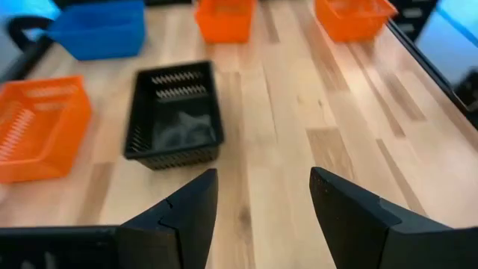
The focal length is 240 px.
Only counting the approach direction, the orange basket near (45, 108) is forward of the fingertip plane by 277mm.
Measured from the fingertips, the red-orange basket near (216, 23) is 419mm away.
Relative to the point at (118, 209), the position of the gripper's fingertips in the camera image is higher.
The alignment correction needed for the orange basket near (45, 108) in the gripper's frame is 323mm left and 33mm down.
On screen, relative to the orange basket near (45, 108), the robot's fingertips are lower.
